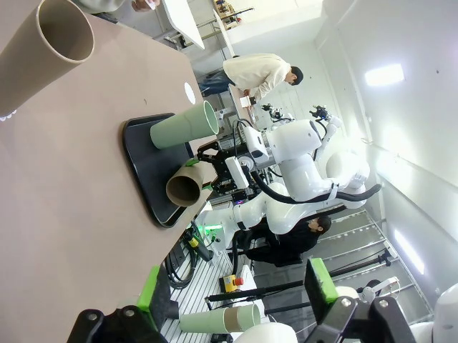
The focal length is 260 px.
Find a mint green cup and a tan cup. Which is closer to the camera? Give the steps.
Mint green cup: at (196, 123), depth ≈ 58.4 cm
Tan cup: at (183, 187), depth ≈ 67.7 cm
Compare the depths: 58.4 < 67.7
Answer: mint green cup
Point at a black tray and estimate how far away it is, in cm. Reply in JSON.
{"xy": [153, 166], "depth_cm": 60.8}
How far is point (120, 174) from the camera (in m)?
0.480
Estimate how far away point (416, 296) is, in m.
2.268
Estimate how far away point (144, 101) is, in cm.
64.8
